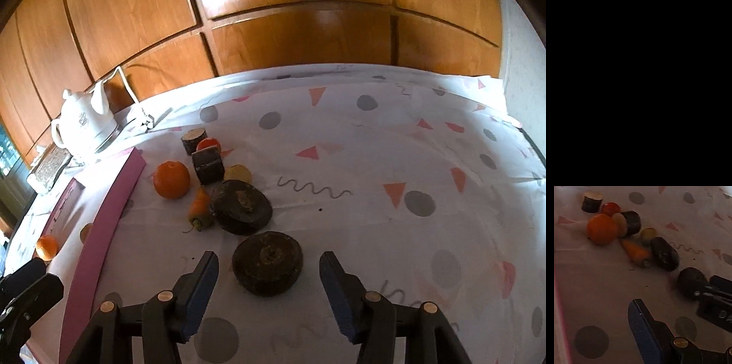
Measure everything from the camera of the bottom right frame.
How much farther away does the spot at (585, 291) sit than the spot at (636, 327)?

approx. 9 centimetres

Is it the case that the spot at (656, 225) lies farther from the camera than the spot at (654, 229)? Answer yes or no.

yes

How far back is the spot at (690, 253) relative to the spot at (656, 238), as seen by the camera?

approx. 5 centimetres

